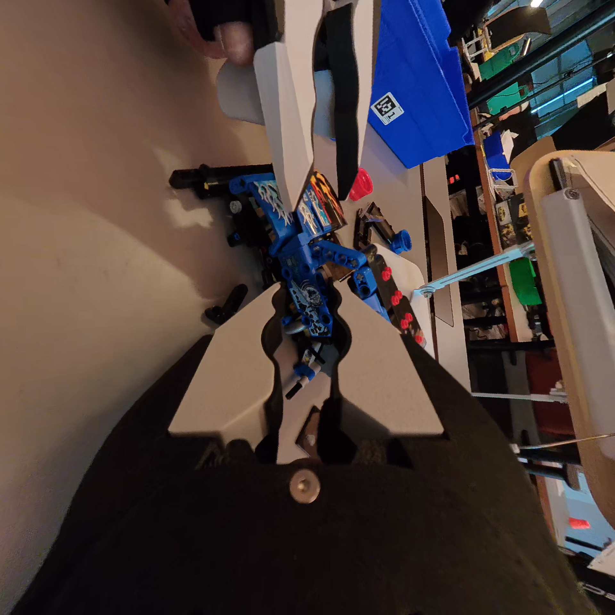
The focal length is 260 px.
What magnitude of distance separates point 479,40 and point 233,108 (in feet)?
10.930

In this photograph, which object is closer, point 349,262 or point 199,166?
point 349,262

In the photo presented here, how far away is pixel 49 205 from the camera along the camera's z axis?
0.119 meters

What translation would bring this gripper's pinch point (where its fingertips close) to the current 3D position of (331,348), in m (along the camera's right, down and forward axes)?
(0.015, 0.041, 0.015)

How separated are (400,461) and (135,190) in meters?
0.178

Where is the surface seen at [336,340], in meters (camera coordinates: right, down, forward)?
(0.012, 0.014, 0.109)

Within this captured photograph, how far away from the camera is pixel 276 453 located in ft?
0.586

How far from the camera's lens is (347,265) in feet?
0.468

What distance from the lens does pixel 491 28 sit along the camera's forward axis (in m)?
2.162

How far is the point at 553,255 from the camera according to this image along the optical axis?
8.73 inches

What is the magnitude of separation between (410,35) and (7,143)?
14.28 inches

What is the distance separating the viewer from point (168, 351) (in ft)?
0.469

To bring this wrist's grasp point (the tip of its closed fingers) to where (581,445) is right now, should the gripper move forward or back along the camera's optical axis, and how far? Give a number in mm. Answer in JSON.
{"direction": "forward", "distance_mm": 32}

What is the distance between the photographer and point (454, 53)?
451 mm

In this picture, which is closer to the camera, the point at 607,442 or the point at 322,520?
the point at 322,520

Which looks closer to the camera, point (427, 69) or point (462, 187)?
point (427, 69)

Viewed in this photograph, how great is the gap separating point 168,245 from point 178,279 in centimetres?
2.1

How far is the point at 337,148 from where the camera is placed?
0.552ft

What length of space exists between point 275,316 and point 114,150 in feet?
0.442

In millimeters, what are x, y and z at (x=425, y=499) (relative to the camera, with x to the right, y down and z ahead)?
(22, 35, 48)

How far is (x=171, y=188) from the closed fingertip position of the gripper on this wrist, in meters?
0.104

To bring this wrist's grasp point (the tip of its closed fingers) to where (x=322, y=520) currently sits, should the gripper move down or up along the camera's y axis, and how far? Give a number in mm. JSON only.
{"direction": "down", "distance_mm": 52}

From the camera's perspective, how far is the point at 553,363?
105.0cm

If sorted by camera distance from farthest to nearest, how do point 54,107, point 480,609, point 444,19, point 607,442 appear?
point 444,19
point 607,442
point 54,107
point 480,609

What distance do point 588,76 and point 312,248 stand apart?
6558 mm

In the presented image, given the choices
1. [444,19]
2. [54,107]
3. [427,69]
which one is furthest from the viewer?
[444,19]

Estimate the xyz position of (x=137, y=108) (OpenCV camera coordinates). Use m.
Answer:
(-0.101, -0.119, 0.154)
